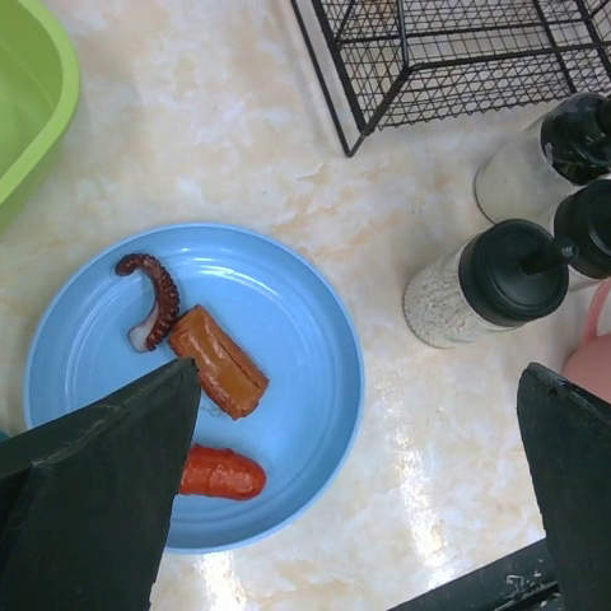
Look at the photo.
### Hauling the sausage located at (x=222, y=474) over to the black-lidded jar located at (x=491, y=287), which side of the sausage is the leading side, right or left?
Right.

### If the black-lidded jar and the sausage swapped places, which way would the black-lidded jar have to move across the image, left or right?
Left.

